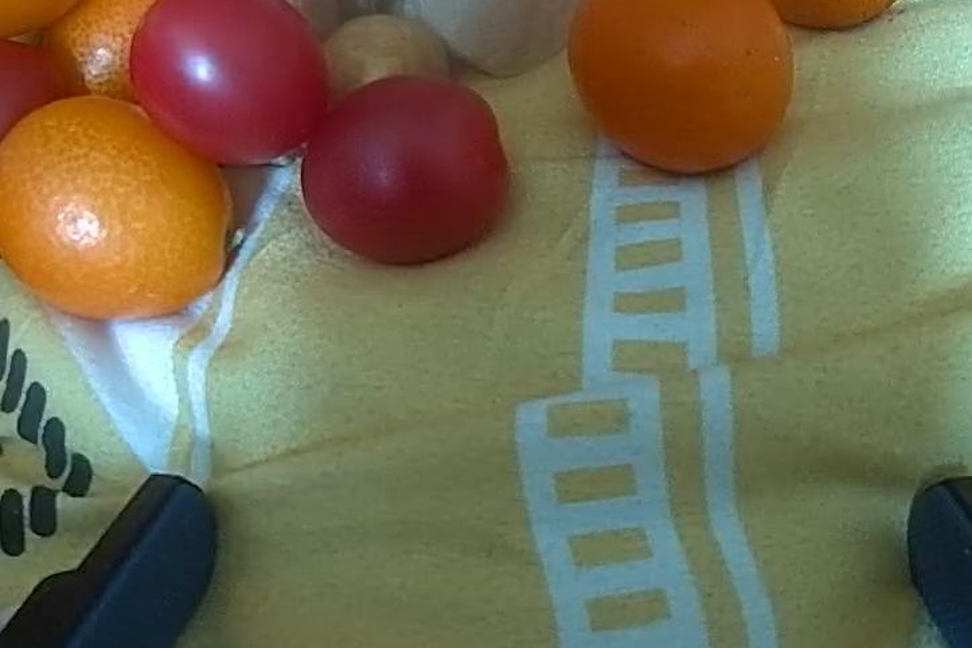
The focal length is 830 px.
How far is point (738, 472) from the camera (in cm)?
9.7
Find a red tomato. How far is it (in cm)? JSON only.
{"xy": [405, 170], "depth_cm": 11.0}
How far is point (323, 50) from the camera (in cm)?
12.4
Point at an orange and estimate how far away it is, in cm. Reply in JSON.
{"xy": [678, 61], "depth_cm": 11.1}
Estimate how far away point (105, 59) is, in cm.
12.6
